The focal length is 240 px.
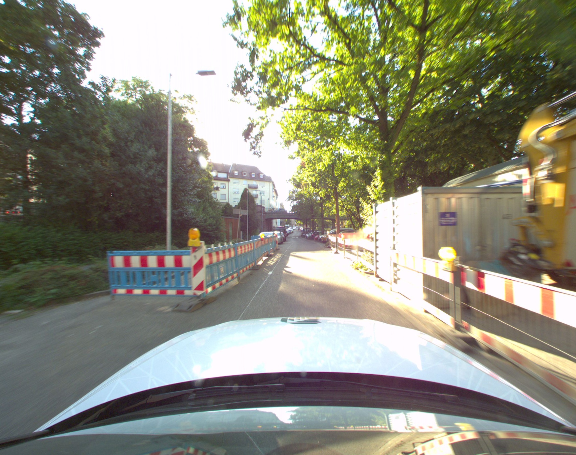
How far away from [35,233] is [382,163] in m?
12.6

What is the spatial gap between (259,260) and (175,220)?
32.2ft

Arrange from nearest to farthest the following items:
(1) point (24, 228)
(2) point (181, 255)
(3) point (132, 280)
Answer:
1. (2) point (181, 255)
2. (3) point (132, 280)
3. (1) point (24, 228)

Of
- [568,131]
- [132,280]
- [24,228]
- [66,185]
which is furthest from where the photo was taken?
[66,185]

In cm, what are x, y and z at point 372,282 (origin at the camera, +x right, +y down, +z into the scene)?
(239, 152, 666)

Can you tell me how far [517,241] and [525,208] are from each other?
51 centimetres

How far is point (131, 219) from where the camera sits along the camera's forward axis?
13.8 meters

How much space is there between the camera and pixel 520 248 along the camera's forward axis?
3.39 metres

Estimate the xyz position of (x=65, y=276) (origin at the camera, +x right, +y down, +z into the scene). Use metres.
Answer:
(-5.09, 1.10, 5.75)

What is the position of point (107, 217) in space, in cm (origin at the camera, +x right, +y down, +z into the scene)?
(-945, -51, 1308)

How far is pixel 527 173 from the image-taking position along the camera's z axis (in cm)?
326

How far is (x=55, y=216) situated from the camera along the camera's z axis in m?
9.84

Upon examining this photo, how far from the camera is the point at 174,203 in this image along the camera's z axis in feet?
49.6

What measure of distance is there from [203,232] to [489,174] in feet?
60.7

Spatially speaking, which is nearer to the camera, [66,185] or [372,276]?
[372,276]

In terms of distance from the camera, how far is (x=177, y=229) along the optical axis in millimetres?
17502

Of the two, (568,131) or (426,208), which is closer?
(568,131)

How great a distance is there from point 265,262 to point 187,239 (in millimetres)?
9340

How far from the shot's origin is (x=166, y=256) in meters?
5.32

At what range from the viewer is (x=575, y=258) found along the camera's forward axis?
13.4 feet

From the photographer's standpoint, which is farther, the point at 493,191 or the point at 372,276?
the point at 372,276

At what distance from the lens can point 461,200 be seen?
4.34 meters

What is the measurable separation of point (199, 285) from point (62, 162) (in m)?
7.95
